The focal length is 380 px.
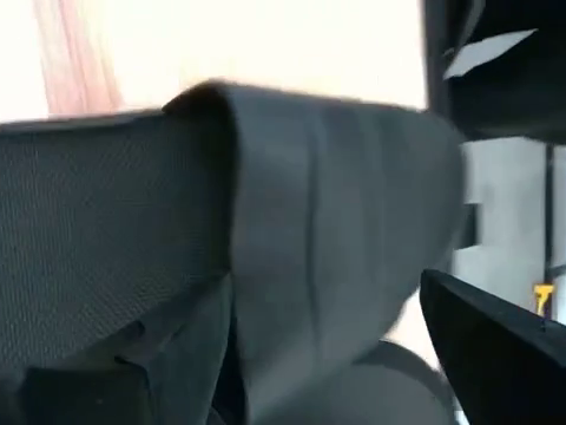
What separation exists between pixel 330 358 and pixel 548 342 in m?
0.109

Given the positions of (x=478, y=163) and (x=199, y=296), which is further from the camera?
(x=478, y=163)

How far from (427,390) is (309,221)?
12.6 cm

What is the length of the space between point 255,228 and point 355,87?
0.320 feet

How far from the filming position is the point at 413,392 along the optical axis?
0.197 metres

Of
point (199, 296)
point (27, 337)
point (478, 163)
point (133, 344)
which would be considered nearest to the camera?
point (133, 344)

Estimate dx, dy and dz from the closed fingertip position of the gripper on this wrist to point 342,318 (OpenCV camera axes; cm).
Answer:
(1.4, 2.5, 5.4)

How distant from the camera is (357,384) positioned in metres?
0.181

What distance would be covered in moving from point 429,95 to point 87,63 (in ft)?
0.553

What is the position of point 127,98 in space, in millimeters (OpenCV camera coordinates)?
(-58, -43, 145)

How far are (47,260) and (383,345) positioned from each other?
15.2cm

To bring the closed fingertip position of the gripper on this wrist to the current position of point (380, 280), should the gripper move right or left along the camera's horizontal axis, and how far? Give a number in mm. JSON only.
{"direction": "right", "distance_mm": 34}

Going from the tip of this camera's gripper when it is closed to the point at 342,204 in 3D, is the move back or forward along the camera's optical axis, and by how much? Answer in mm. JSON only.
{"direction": "forward", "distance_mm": 49}

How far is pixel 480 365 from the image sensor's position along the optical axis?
0.077 m

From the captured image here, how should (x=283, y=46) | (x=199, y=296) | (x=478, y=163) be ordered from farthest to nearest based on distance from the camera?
(x=478, y=163) > (x=283, y=46) > (x=199, y=296)

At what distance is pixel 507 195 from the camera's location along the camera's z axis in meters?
1.386

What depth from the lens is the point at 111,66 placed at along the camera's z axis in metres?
0.143

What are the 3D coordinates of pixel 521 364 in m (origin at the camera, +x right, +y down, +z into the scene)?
(0.042, 0.027, 0.066)

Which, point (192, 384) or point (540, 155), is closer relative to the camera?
point (192, 384)

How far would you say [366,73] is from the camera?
193mm

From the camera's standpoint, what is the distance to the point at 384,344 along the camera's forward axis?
0.624 feet

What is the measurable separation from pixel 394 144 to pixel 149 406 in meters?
0.151

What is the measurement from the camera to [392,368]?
0.623 feet

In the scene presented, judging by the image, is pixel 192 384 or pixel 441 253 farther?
pixel 441 253

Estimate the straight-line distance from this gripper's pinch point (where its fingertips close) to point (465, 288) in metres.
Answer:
0.037

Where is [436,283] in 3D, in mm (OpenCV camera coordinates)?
(39, 18, 95)

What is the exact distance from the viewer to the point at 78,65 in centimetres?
13.8
